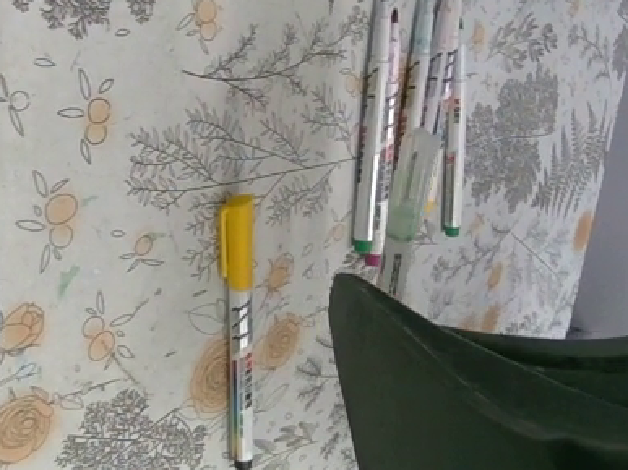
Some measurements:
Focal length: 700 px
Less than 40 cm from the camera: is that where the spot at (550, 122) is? no
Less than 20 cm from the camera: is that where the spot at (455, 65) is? no
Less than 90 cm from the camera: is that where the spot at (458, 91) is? yes
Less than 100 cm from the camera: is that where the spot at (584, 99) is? yes
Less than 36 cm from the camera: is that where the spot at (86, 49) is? yes
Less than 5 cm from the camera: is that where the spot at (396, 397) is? no
